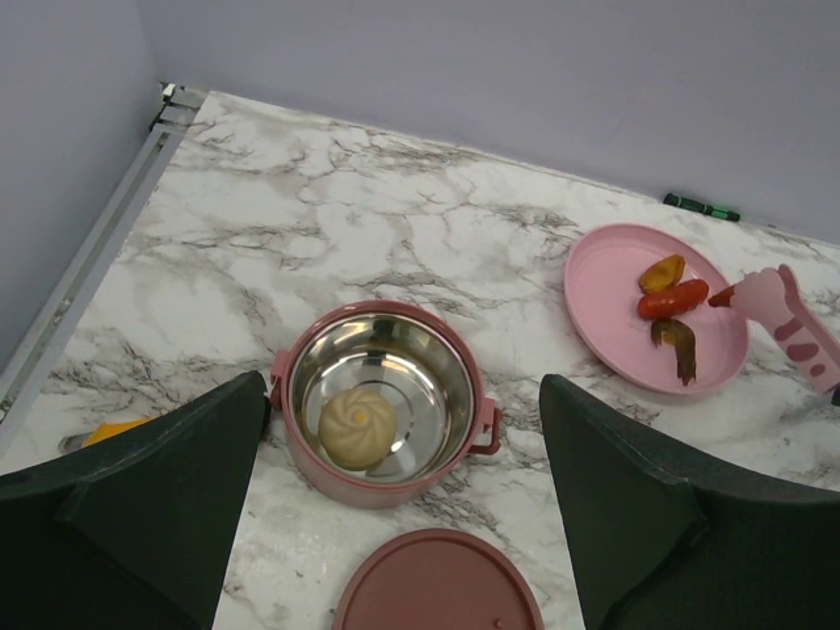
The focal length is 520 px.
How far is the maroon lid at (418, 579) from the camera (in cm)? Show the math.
Actual size ≈ 12.3 cm
Opposite edges: (351, 579), (523, 579)
Size in the image = 523 − 351 = 172 px
Distance from the camera = focal length × actual size / size in the image = 520 × 12.3 / 172 = 37.2 cm
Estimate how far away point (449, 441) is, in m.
0.397
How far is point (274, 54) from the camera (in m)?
0.547
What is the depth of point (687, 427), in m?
0.478
